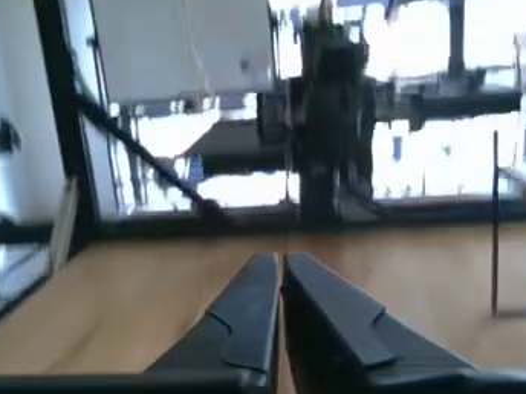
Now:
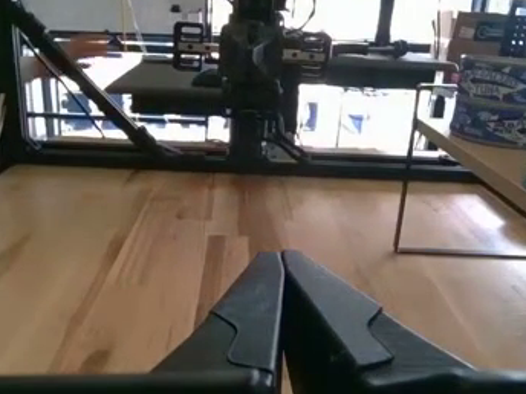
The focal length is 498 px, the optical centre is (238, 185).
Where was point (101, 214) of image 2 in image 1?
[172, 292]
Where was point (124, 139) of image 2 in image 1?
[195, 211]
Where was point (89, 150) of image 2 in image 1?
[161, 224]
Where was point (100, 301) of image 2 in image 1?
hidden
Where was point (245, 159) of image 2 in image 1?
[318, 220]
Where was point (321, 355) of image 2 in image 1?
on the gripper
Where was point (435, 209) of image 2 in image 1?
out of view
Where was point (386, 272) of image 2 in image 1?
[484, 340]
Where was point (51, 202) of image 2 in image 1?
[124, 282]
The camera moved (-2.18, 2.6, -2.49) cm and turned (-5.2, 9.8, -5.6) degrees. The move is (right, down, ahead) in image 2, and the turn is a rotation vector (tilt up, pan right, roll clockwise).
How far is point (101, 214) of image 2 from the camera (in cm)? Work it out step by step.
Same point in image 1: (172, 292)
Lens distortion: small
Corrected for the turn = (172, 292) rotated by (5.2, -9.8, 5.6) degrees = (76, 237)
Shift in x = 76 - 101 = -25 px
Pixels from centre = 76 - 238 = -162 px
Depth = (focal length · move right - pixels from centre · move ahead) / shift = (498 · (-2.18) - (-162) · (-2.49)) / (-25) = (-1085.64 - 403.38) / (-25) = -1489.02 / (-25) = 59.6 cm
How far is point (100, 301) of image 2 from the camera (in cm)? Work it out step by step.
Same point in image 1: hidden, so can't triangulate
Depth ≈ 42.6 cm
